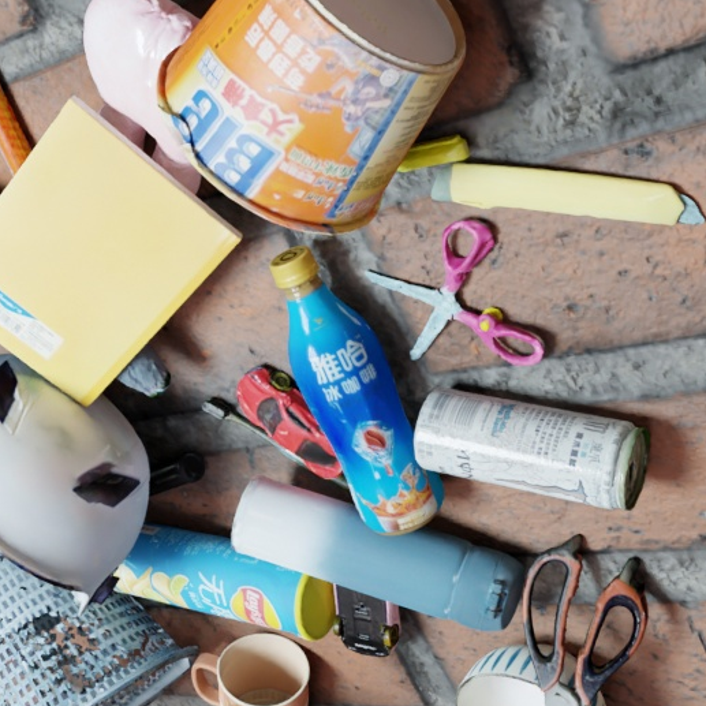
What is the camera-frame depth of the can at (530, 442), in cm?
82.9
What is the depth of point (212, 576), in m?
1.052
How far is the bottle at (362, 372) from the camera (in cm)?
87.7
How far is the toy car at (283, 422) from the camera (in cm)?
95.4
